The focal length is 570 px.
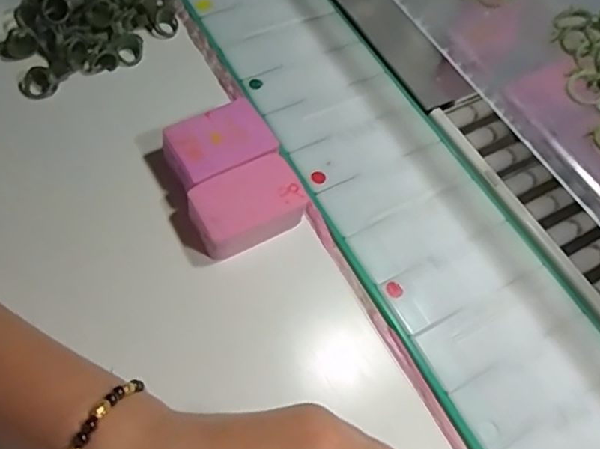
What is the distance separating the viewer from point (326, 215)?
39.5 centimetres

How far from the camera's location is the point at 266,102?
432mm

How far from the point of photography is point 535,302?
1.258 feet

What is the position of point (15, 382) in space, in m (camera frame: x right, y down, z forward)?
(-0.125, 0.069, 0.240)

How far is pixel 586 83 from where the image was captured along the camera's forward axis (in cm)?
35.1

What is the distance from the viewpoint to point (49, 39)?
1.366ft

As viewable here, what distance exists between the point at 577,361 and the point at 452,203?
125 mm

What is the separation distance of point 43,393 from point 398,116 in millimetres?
316

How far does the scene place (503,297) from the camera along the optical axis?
1.251 feet

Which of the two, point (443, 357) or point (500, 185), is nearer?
point (443, 357)

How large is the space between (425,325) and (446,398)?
44mm

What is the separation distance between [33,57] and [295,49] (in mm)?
207

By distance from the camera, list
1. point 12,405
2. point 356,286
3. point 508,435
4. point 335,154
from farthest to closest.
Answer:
point 335,154, point 356,286, point 508,435, point 12,405

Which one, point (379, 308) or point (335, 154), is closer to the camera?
point (379, 308)

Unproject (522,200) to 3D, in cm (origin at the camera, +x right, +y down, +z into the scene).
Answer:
(16.3, -1.8, 43.5)

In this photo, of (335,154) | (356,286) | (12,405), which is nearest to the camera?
(12,405)

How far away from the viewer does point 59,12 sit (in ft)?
1.374

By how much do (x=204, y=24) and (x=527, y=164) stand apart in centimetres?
28.0

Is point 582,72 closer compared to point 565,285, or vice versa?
point 582,72

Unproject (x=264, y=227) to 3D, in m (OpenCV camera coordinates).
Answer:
(-0.023, 0.001, 0.369)

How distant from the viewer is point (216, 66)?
0.445 metres

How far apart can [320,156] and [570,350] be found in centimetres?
20.2

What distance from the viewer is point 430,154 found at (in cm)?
42.9
